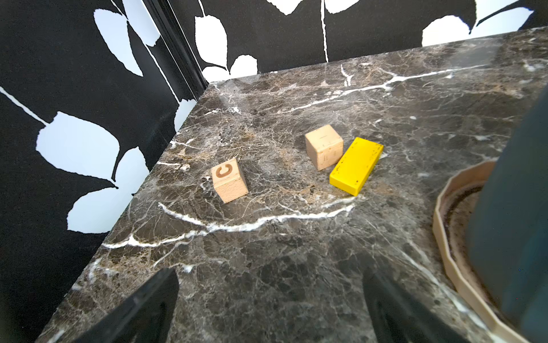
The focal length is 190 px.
[request] Needed: the hand-frame displacement taking the fingertips to the yellow rectangular block near (352, 169). (Unit: inches) Reply in plain English.
[reply] 3.2 in to the right, 0.1 in up and 4.0 in forward to reach the yellow rectangular block near (352, 169).
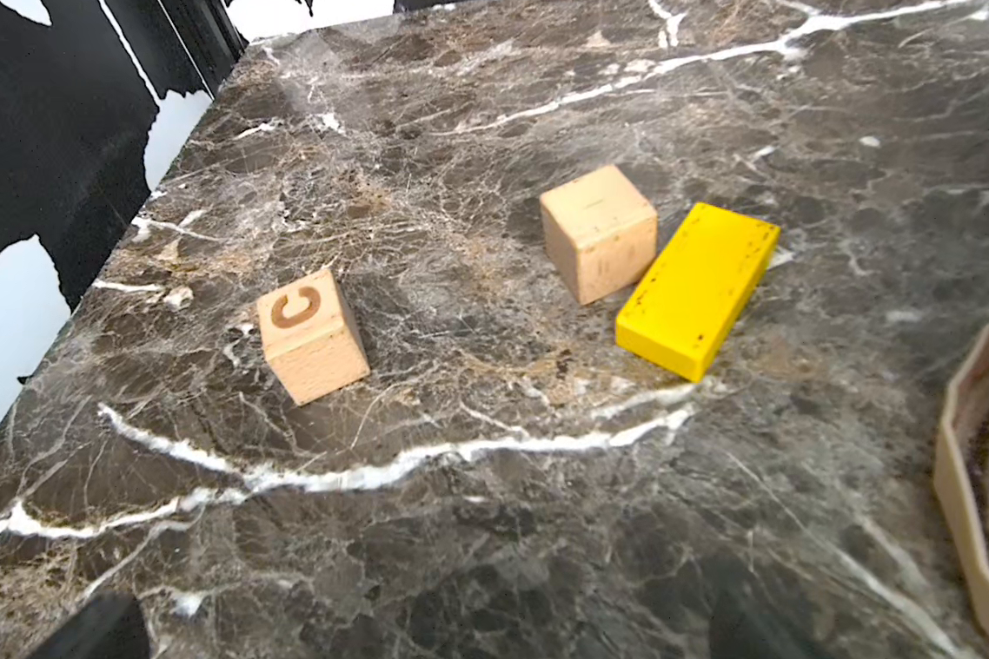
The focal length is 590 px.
[request] Needed: the hand-frame displacement taking the fingertips to the yellow block. (Unit: inches) Reply in plain English.
[reply] 3.3 in to the right, 0.1 in up and 4.0 in forward to reach the yellow block.
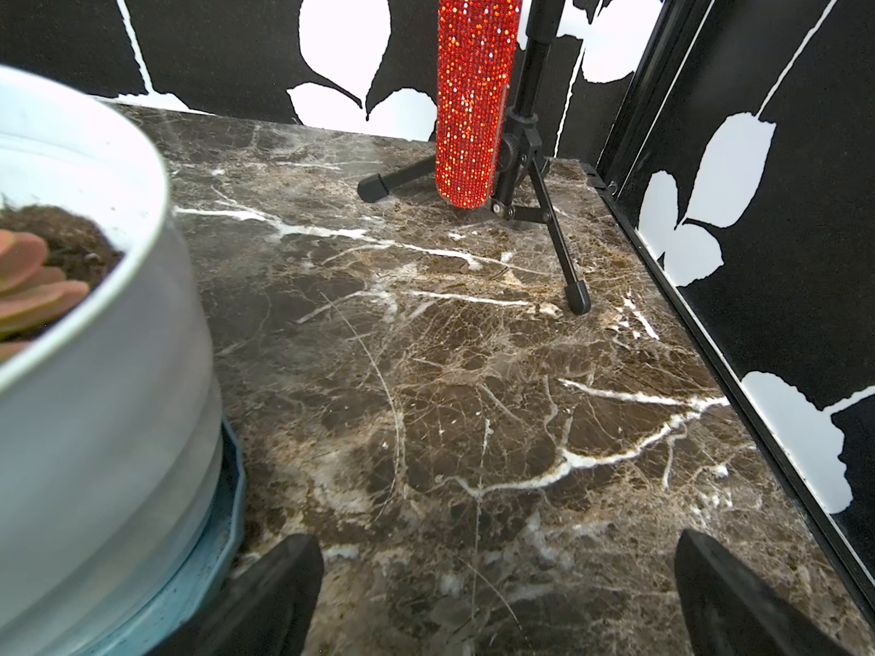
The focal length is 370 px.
[request] Needed: the hand-frame displacement taking the fingertips to the white ribbed pot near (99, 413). (Unit: inches) Reply in plain English.
[reply] 2.8 in to the left, 1.9 in up and 0.4 in back to reach the white ribbed pot.
